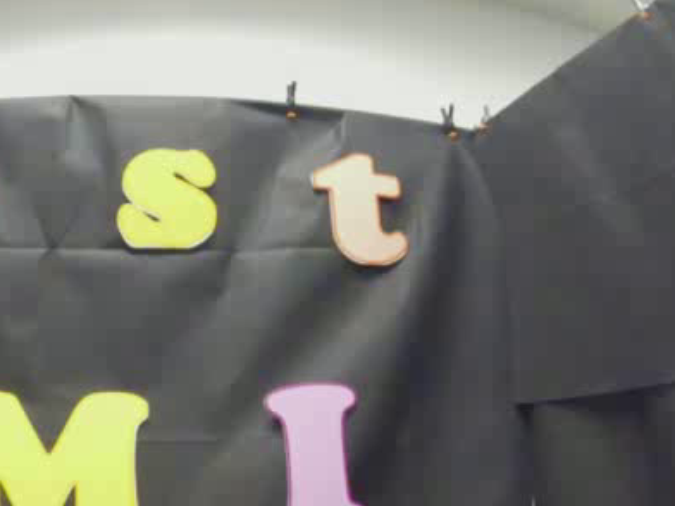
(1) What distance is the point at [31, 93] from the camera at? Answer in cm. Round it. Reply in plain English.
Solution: Roughly 108cm.
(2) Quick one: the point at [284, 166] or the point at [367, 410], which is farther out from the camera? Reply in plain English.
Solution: The point at [284, 166] sits farther back.
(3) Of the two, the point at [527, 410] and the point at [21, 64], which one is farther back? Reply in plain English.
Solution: the point at [21, 64]
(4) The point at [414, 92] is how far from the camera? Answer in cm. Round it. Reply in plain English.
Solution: 180cm or so.
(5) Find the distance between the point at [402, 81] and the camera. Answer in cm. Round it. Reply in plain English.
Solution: 181cm.
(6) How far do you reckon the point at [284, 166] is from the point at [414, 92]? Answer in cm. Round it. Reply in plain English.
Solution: ~86cm
